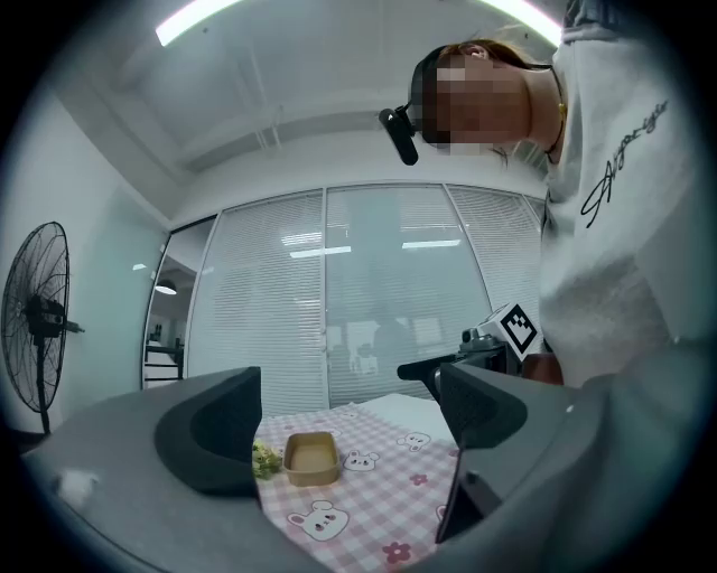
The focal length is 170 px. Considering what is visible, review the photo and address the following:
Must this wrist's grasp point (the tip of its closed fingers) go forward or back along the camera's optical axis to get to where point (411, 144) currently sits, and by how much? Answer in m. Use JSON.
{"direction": "forward", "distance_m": 0.073}

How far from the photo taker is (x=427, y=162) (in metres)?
1.515

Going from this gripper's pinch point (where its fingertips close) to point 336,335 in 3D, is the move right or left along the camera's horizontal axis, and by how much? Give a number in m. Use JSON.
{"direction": "left", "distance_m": 0.144}

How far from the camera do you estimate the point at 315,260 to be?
1.143m

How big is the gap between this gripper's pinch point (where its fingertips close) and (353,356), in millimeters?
883

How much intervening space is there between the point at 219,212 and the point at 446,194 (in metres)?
2.260

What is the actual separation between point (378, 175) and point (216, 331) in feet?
6.228

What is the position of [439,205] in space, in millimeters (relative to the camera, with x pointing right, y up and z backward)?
(689, 690, -1296)

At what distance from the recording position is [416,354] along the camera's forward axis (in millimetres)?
909

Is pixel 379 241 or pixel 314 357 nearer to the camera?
pixel 314 357

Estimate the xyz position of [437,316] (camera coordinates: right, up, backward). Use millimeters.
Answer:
(481, -194, -980)

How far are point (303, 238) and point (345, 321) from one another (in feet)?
2.311

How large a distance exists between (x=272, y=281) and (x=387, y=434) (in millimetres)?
1095

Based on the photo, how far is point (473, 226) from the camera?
122.3 cm

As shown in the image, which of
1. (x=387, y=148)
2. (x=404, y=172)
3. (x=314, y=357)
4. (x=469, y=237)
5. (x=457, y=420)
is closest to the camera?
(x=457, y=420)

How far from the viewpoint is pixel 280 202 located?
1385 mm

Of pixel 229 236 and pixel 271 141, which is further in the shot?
pixel 271 141

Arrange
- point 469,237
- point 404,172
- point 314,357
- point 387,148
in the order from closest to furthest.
point 314,357 → point 469,237 → point 404,172 → point 387,148

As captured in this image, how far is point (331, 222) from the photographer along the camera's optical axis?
1251mm

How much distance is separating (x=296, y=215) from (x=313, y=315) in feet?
2.839

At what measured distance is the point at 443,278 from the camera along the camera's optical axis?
1066 millimetres

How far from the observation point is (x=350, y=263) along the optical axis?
1121mm

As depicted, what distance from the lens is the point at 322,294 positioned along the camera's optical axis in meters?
1.045

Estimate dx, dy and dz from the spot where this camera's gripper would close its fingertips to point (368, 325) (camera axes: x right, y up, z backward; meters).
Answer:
(0.040, -0.184, -0.867)

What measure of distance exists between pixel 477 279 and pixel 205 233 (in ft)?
8.361

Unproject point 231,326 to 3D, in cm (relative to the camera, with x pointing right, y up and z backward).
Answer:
(-90.3, -29.1, -100.1)

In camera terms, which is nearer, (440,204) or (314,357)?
(314,357)
